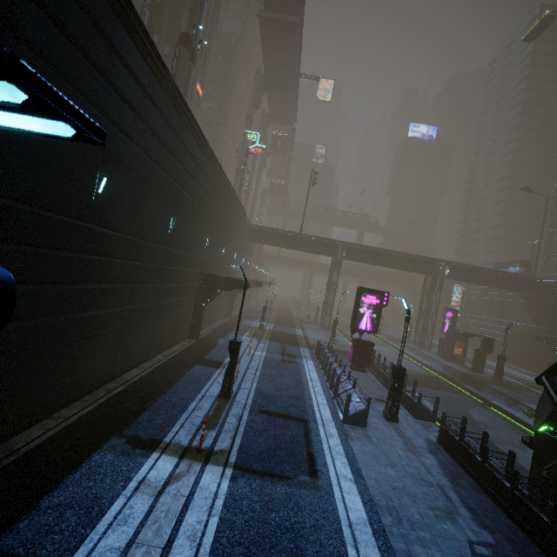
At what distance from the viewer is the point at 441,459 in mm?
10273

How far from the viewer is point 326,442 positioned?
9.91 meters

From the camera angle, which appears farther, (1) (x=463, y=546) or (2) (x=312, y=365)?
(2) (x=312, y=365)

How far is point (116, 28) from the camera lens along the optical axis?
26.3 feet

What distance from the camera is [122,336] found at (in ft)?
38.8

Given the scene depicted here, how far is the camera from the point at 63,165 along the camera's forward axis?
24.2 feet

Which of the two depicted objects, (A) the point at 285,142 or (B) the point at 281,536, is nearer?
(B) the point at 281,536

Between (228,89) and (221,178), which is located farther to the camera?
(228,89)

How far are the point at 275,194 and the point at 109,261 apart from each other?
70.0 meters

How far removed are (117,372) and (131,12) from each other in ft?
43.6

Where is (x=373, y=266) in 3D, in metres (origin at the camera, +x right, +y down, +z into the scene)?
(24.51, -3.02, 71.62)

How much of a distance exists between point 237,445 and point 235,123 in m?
64.9

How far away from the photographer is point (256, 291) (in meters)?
62.1

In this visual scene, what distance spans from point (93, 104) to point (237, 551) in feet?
37.3

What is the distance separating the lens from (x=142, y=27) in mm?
9812

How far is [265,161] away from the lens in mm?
66250

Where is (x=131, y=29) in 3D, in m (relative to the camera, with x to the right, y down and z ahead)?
(-4.89, -8.31, 9.28)

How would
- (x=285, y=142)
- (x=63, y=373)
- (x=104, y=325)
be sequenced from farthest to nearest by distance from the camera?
(x=285, y=142), (x=104, y=325), (x=63, y=373)

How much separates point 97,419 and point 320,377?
39.2 ft

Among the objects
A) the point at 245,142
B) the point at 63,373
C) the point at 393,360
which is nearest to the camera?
the point at 63,373

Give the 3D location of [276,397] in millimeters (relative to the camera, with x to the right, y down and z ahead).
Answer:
(-101, 5522, 12945)

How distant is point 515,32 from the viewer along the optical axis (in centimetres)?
7331

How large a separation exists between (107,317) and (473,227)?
89312 mm
